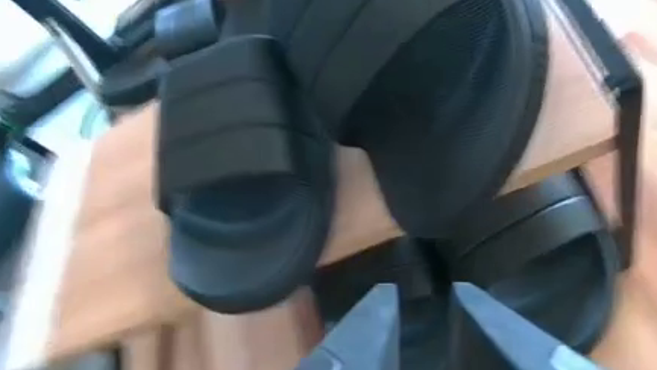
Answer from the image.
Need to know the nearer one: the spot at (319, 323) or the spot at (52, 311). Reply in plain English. It's the spot at (52, 311).
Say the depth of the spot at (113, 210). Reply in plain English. Estimated at 36.4 cm.
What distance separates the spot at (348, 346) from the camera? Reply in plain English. It's 7.1 cm away.
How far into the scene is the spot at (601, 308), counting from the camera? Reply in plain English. It's about 27.6 cm away.
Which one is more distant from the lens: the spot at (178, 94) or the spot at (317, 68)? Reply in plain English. The spot at (178, 94) is the more distant one.
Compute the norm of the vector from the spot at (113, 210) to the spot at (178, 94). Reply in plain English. About 12.7 cm, straight-line.
